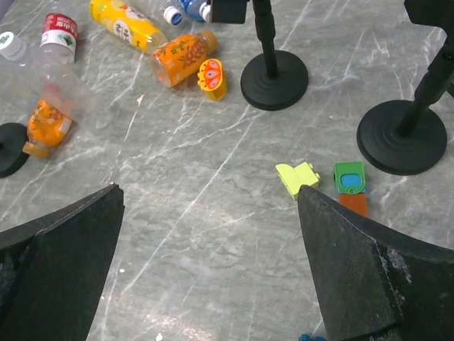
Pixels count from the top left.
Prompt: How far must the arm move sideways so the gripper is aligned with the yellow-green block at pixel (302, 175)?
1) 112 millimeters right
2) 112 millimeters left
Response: 1)

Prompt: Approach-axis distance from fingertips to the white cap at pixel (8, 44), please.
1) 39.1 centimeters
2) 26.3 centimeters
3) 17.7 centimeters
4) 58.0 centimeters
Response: 2)

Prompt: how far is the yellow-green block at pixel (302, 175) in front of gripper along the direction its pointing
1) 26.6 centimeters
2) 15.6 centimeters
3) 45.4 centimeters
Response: 2)

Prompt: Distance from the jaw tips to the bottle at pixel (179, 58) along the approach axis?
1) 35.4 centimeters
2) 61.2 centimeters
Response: 1)

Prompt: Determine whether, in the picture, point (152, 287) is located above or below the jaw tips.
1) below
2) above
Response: 1)

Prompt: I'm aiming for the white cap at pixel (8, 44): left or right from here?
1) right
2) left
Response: 2)

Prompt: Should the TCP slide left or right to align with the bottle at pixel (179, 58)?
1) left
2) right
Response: 1)

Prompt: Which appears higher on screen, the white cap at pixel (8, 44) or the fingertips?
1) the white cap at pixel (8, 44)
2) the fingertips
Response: 1)

